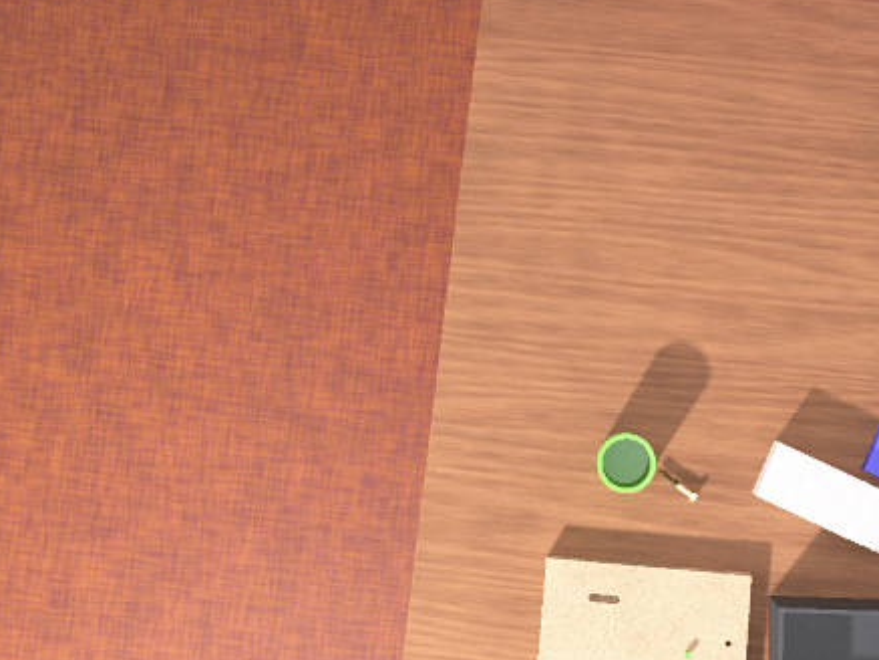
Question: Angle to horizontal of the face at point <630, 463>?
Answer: 1 deg.

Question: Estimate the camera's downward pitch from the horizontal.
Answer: 82 deg.

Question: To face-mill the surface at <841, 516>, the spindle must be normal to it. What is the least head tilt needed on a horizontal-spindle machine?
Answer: 90 deg.

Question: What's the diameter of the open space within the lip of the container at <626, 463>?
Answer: 40 mm.

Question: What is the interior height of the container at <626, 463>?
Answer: 39 mm.

